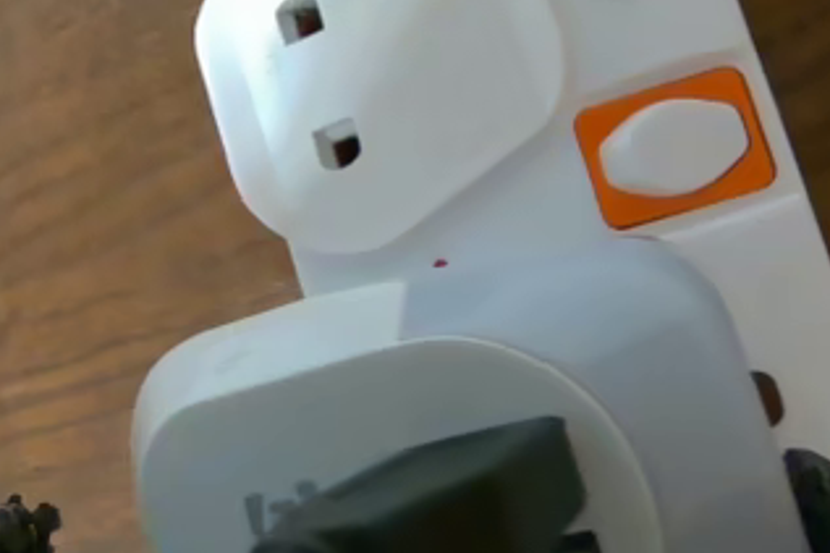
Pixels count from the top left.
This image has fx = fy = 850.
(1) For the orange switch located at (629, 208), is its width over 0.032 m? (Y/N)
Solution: N
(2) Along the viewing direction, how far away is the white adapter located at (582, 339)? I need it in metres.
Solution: 0.074 m.
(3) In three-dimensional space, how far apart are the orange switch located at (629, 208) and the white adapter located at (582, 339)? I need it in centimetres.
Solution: approx 3.4 cm
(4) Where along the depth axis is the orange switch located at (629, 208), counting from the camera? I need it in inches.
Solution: I'd say 4.0 in.
